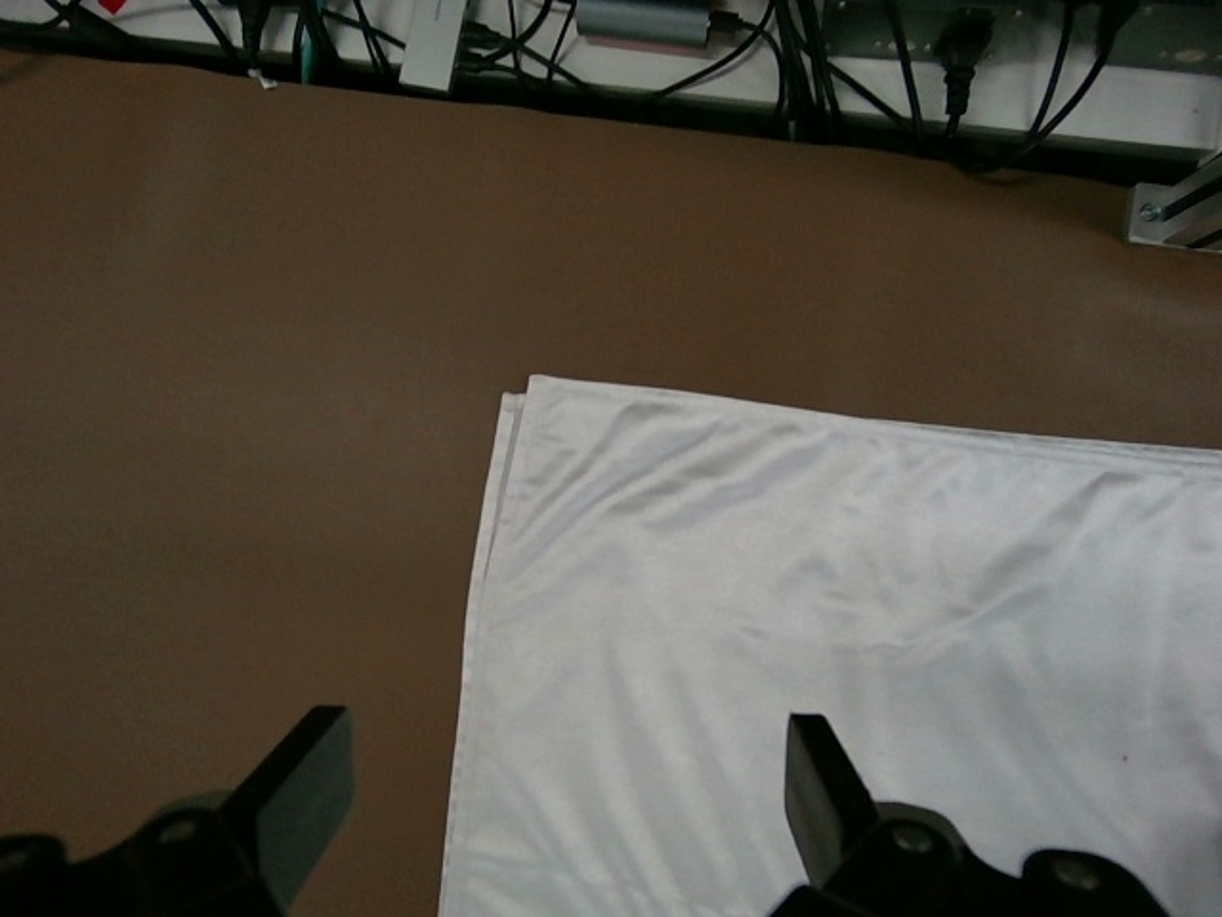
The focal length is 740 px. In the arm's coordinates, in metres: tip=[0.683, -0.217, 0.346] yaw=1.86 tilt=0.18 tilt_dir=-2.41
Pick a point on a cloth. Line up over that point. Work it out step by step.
Cloth: pixel (995, 606)
Going straight down, the gripper lands at: (642, 591)
Offset right in the image ≈ 0.235 m
Offset up in the image ≈ -0.013 m
Image right, in the arm's axes = (cos(yaw), sin(yaw)) = (cos(1.86), sin(1.86)) = (-0.285, 0.958)
Image up, in the arm's axes = (-sin(yaw), cos(yaw)) = (-0.958, -0.285)
Move = offset right * image right + offset up * image up = 0.235 * (-0.285, 0.958) + (-0.013) * (-0.958, -0.285) = (-0.055, 0.229) m
Goal = tip + move = (0.683, -0.217) + (-0.055, 0.229) = (0.628, 0.012) m
Length of the move = sqrt((-0.055)^2 + 0.229^2) = 0.236 m
Lined up already (within 0.02 m)? 0.236 >= 0.02, so no
